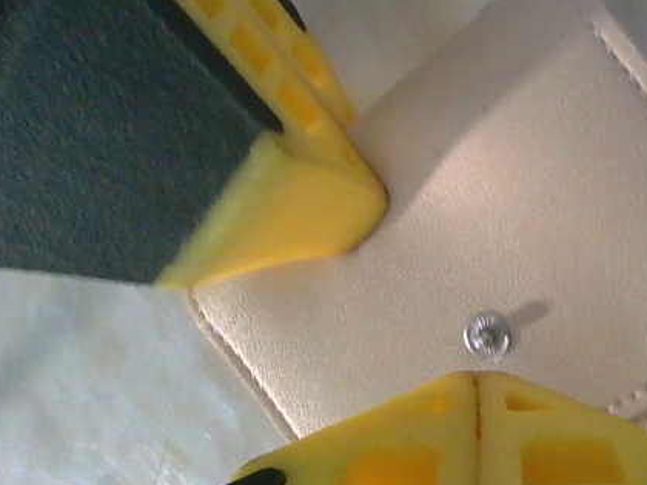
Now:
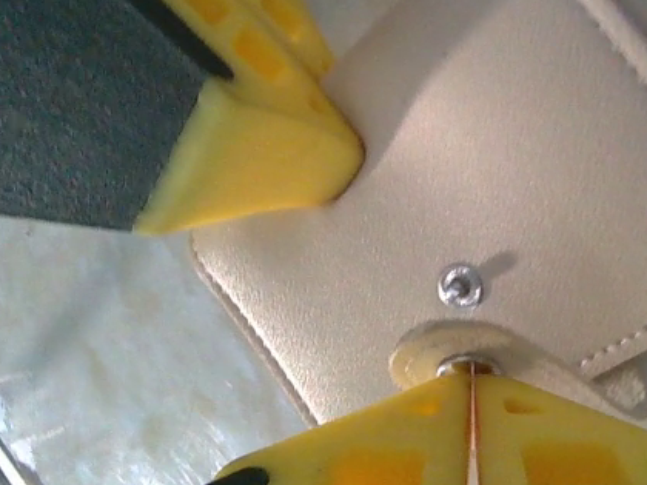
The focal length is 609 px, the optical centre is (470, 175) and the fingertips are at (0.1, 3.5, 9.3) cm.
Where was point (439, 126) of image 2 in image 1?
[472, 178]
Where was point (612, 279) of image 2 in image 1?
[642, 327]
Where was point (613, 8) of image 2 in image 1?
out of view
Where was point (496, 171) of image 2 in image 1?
[530, 222]
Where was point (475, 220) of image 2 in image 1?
[505, 270]
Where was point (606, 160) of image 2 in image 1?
[641, 214]
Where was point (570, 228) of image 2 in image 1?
[603, 278]
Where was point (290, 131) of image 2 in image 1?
[326, 182]
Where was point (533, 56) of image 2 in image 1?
[574, 113]
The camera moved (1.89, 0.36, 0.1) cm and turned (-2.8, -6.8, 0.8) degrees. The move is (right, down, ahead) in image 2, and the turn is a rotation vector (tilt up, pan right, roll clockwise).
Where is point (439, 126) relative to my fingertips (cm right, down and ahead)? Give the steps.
In image 1: (472, 178)
Lens distortion: small
With the camera's turn undone = (472, 178) rotated by (2.8, 6.8, -0.8) degrees = (545, 148)
Parallax in x = 545 - 439 = 106 px
Pixels from centre = 545 - 470 = 75 px
Depth = (focal length * move right - pixels from centre * move ahead) / parallax = (609 * 1.89 - 75 * 0.1) / 106 = (1151.01 - 7.5) / 106 = 1143.51 / 106 = 10.8 cm
Right of the camera = (x - centre x) * depth / focal length = (439 - 470) * 10.8 / 609 = -0.5 cm
Down from the camera = (y - centre y) * depth / focal length = (126 - 175) * 10.8 / 609 = -0.9 cm
From the fingertips = (right, down, depth) - fingertips = (-0.5, -0.9, 10.8) - (0.1, 3.5, 9.3) = (-0.6, -4.4, 1.5) cm
Would closing now pinch that exact spot? no
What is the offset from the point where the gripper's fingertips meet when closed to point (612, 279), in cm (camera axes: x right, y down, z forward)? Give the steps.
In image 1: (642, 327)
Lens distortion: small
With the camera's turn undone = (642, 327) rotated by (2.8, 6.8, -0.8) degrees = (723, 298)
Parallax in x = 723 - 612 = 111 px
Pixels from centre = 723 - 470 = 253 px
Depth = (focal length * move right - pixels from centre * move ahead) / parallax = (609 * 1.89 - 253 * 0.1) / 111 = (1151.01 - 25.3) / 111 = 1125.71 / 111 = 10.1 cm
Right of the camera = (x - centre x) * depth / focal length = (612 - 470) * 10.1 / 609 = 2.4 cm
Down from the camera = (y - centre y) * depth / focal length = (279 - 175) * 10.1 / 609 = 1.7 cm
From the fingertips = (right, down, depth) - fingertips = (2.4, 1.7, 10.1) - (0.1, 3.5, 9.3) = (2.3, -1.8, 0.8) cm
Would closing now pinch that exact spot? maybe
